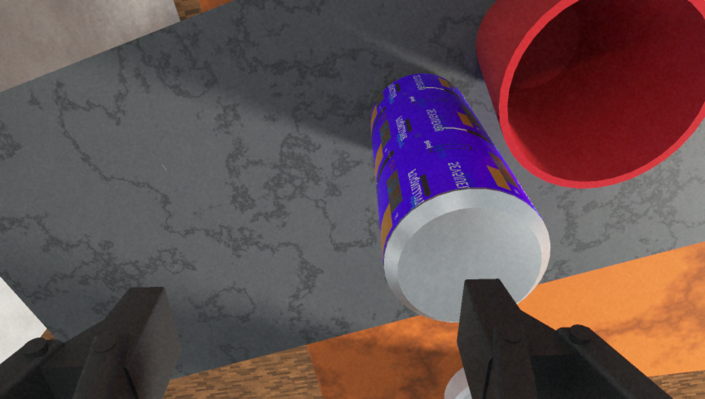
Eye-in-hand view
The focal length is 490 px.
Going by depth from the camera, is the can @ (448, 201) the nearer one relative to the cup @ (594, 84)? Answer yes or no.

yes

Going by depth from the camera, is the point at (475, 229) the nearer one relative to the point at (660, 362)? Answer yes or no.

yes

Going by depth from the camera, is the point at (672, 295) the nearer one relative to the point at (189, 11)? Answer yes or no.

yes

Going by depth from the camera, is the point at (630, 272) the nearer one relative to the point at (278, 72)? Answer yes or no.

no

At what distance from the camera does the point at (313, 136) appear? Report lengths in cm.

about 27.4 centimetres

